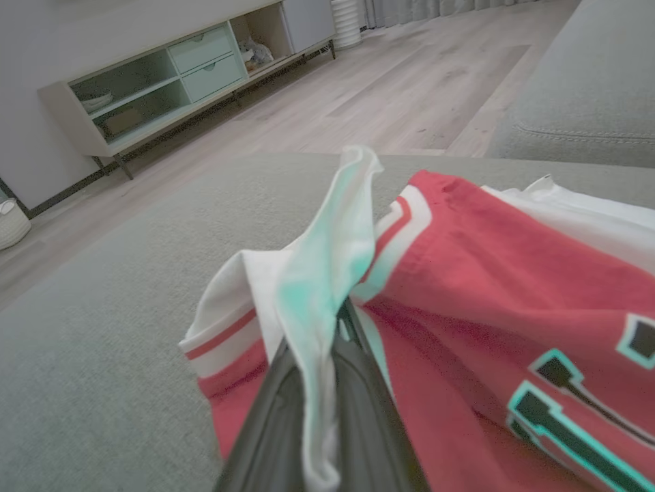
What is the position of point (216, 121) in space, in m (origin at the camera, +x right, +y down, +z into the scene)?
(-0.705, -0.785, 2.193)

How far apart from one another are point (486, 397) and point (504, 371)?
0.059 ft

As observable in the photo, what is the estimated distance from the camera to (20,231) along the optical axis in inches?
61.59

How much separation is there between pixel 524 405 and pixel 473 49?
7.627ft

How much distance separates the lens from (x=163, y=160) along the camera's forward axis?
186.7cm

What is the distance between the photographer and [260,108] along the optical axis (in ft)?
7.06

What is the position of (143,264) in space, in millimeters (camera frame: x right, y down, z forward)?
(-163, 16, 294)

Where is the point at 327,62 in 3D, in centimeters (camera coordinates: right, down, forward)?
(0.2, -141.4, 271.4)

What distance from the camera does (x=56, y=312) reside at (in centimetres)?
28.0

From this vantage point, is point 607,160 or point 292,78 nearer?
point 607,160

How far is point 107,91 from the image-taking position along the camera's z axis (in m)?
1.74

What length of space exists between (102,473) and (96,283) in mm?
193

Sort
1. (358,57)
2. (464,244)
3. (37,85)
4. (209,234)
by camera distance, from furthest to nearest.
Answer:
1. (358,57)
2. (37,85)
3. (209,234)
4. (464,244)

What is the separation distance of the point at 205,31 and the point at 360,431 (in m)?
2.29

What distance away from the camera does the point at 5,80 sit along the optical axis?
60.76 inches

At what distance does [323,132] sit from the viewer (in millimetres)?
1545

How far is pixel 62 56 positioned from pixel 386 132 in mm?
1675

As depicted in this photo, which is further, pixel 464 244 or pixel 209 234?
pixel 209 234

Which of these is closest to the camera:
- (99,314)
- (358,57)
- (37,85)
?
(99,314)

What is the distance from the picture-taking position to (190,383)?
0.17 m

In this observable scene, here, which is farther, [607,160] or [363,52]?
[363,52]

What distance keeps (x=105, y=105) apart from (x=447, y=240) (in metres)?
2.10

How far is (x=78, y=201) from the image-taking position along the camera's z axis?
1.75 m
